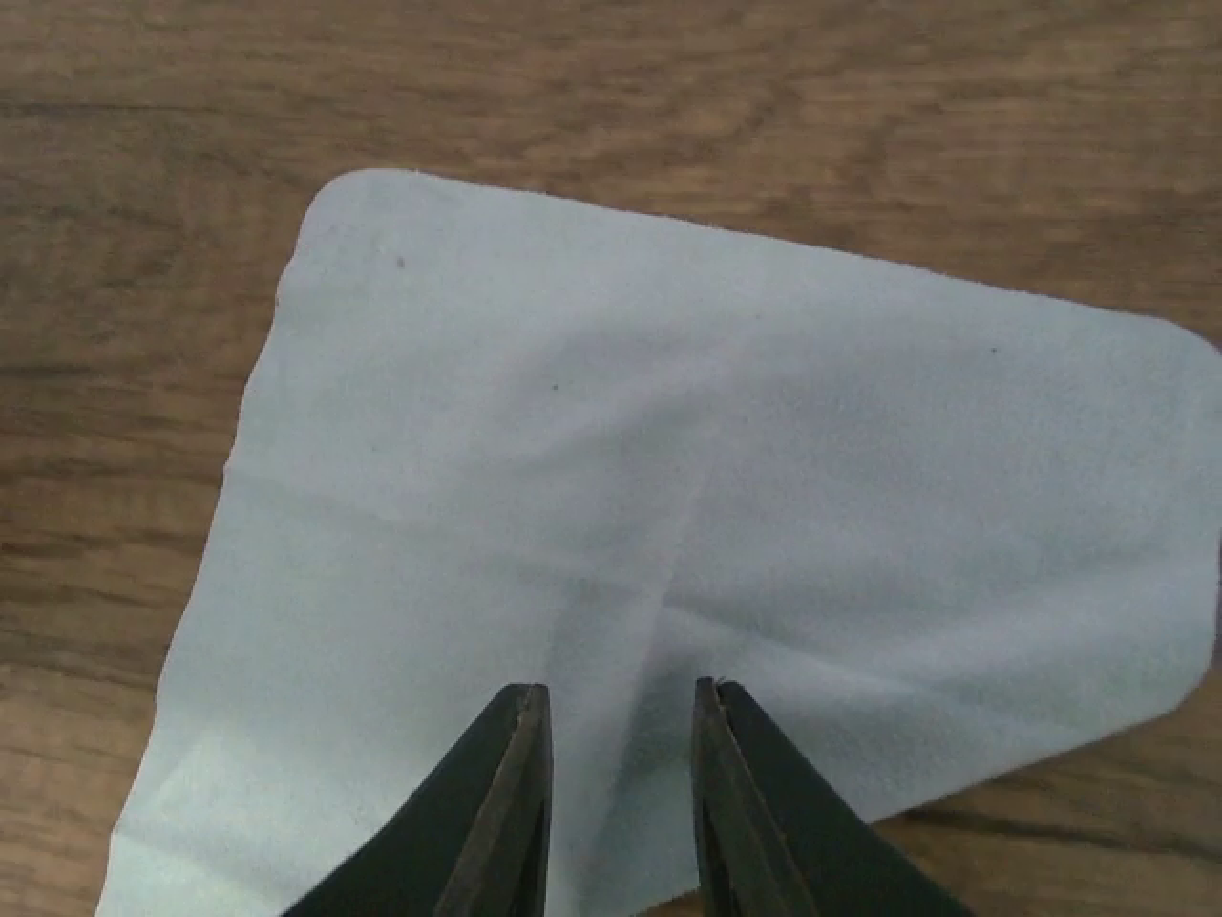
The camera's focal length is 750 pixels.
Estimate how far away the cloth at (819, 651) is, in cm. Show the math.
Real size ≈ 13.3 cm
Endpoints: (210, 535), (1157, 716)
Size in the image = √((1157 - 210)² + (716 - 535)²) = 964 px
Distance = focal length · real size / size in the image = 750 · 13.3 / 964 = 10.3 cm
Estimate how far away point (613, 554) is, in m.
0.104
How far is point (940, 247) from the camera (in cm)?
10.1
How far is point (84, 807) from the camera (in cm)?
11.6
